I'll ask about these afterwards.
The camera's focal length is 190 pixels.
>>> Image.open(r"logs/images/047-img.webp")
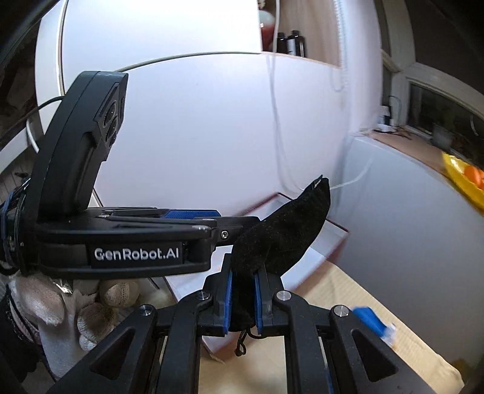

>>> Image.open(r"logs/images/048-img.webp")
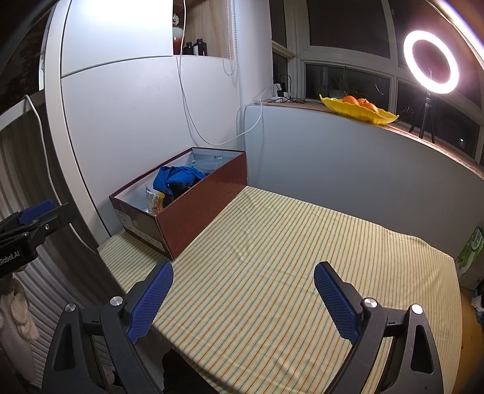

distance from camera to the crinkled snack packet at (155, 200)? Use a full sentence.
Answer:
The z-distance from the camera to the crinkled snack packet at (155, 200) is 34.8 cm.
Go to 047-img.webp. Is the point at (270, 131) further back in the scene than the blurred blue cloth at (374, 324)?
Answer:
Yes.
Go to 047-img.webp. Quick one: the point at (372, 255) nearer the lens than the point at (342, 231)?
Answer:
No.
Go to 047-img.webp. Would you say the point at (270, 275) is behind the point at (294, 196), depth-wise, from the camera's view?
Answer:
No.
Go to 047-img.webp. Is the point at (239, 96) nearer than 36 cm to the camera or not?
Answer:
Yes.
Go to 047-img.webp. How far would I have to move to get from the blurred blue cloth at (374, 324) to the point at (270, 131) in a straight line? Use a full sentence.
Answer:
A straight line from the blurred blue cloth at (374, 324) to the point at (270, 131) would be 39.2 cm long.
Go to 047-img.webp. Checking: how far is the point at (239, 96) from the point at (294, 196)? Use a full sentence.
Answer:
The 3D distance between the point at (239, 96) and the point at (294, 196) comes to 28.8 cm.
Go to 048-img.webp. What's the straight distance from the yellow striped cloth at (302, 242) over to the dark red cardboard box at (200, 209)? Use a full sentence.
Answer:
In the real scene, the yellow striped cloth at (302, 242) and the dark red cardboard box at (200, 209) are separated by 21.1 cm, point to point.
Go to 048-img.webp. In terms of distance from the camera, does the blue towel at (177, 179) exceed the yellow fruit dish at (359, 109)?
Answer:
No.
